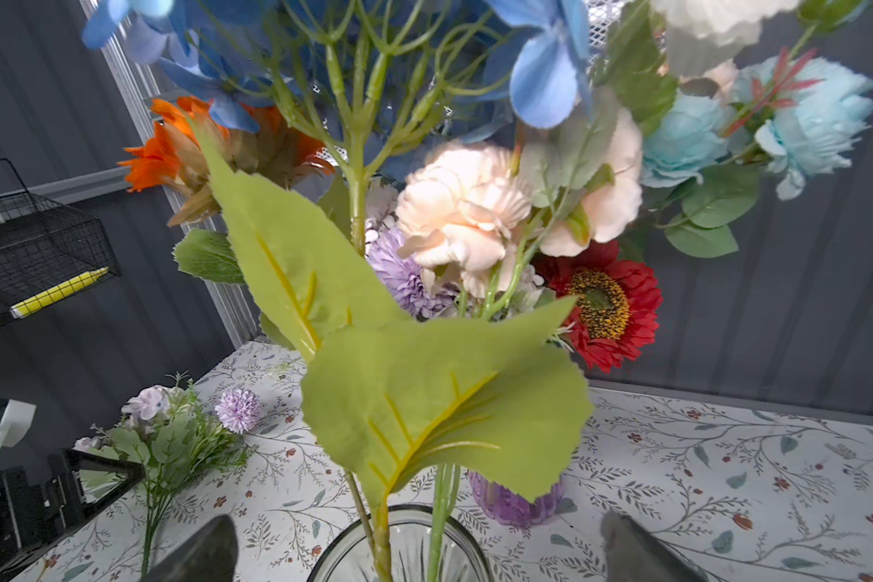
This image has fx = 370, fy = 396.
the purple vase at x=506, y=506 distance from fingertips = 35 centimeters
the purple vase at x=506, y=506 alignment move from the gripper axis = right by 9 centimeters; down by 26 centimeters
